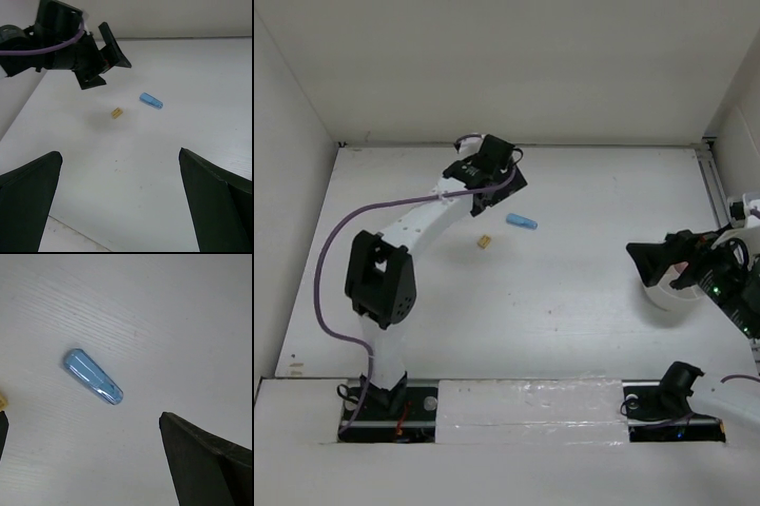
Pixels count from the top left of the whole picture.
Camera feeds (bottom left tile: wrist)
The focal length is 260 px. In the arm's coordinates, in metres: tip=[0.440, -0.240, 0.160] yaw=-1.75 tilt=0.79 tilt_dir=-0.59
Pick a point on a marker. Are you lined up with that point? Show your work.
Marker: pixel (93, 378)
Spot straight below the gripper: (39, 383)
Gap right in the image: about 0.057 m
Gap up in the image: about 0.003 m
Image right, in the arm's axes = (cos(yaw), sin(yaw)) = (cos(-1.75), sin(-1.75)) = (-0.178, -0.984)
Image up, in the arm's axes = (-sin(yaw), cos(yaw)) = (0.984, -0.178)
Move = gap right * image right + gap up * image up = 0.057 * (-0.178, -0.984) + 0.003 * (0.984, -0.178) = (-0.007, -0.057) m
Goal = tip + move = (0.440, -0.240) + (-0.007, -0.057) = (0.433, -0.297) m
Distance to move = sqrt((-0.007)^2 + (-0.057)^2) = 0.057 m
Lined up (within 0.02 m)? 0.057 >= 0.02, so no
